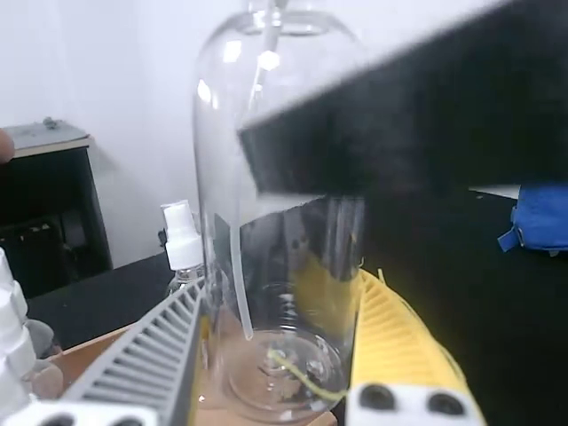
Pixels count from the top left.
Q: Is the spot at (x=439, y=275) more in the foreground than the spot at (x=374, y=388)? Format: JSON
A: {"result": false}
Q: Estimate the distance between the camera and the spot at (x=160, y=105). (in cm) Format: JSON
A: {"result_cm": 143.0}
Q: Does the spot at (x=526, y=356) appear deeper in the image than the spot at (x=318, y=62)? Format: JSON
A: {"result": true}
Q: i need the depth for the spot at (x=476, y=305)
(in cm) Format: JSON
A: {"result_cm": 40.0}
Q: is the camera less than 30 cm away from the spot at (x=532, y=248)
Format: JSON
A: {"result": false}
